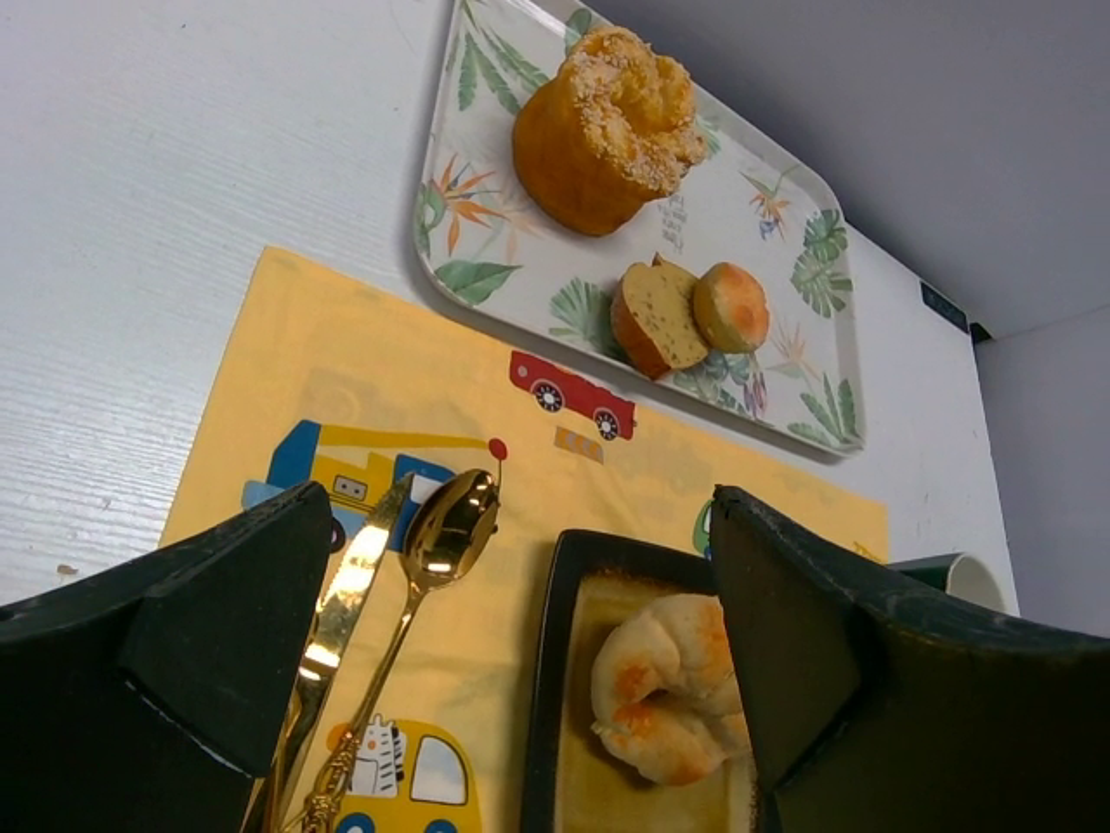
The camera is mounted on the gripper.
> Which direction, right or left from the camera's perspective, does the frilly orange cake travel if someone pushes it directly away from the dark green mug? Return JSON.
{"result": "left"}
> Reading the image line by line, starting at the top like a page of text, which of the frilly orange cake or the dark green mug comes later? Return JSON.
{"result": "the dark green mug"}
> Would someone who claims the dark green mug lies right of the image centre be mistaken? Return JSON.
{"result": "no"}
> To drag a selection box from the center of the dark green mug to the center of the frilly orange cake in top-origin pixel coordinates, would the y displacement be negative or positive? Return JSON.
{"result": "negative"}
